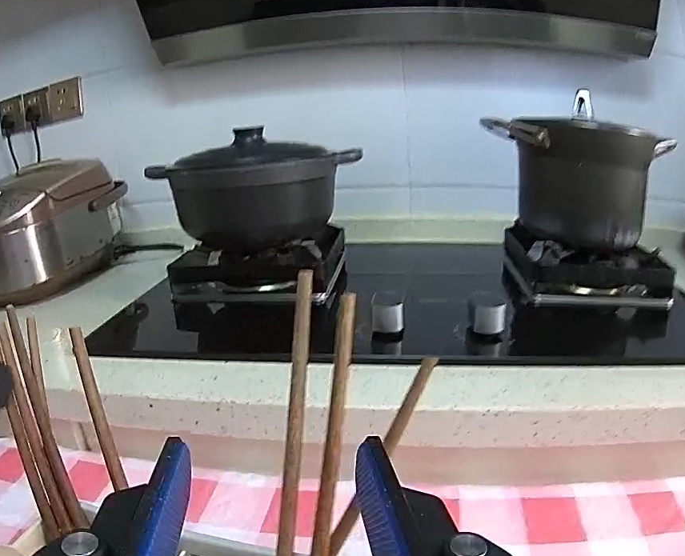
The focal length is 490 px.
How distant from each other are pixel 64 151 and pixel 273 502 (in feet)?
3.093

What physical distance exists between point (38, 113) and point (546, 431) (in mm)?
1154

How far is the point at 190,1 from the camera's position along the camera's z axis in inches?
28.29

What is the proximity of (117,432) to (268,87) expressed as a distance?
70.1 centimetres

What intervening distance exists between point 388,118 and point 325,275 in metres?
0.426

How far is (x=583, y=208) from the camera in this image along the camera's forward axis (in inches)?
21.91

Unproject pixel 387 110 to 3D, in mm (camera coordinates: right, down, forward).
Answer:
(91, -314, 891)

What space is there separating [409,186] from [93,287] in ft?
1.967

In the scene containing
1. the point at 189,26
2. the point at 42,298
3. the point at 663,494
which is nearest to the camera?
the point at 663,494

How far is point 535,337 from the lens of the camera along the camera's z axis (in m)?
0.489

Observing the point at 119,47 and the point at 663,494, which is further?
the point at 119,47

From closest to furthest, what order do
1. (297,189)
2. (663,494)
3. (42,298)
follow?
1. (663,494)
2. (297,189)
3. (42,298)

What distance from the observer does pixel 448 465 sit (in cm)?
40.8

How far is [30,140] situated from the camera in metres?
0.970

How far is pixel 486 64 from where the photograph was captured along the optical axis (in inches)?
33.15

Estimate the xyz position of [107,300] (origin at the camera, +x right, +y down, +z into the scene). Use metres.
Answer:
(-0.345, 0.028, 0.673)

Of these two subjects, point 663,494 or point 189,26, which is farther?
point 189,26

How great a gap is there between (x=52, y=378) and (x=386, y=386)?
340 mm

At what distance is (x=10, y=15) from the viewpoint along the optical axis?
0.875 metres

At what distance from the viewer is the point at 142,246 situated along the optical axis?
0.951 metres

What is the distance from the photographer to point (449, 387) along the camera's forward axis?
41.1cm

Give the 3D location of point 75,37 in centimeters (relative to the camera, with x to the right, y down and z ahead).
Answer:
(-56.2, -55.7, 88.8)

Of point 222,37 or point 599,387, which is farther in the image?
point 222,37
